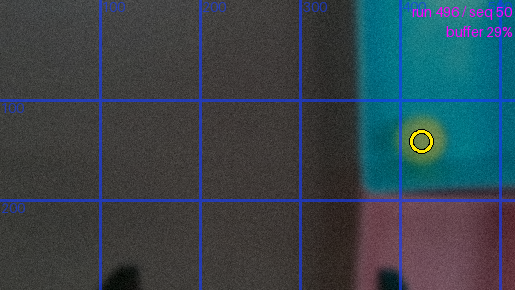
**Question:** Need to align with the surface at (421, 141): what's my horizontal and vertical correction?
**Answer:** Right by 7.0 inches; up by 0.3 inches.

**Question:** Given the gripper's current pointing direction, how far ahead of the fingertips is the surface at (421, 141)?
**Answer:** 13.2 inches.

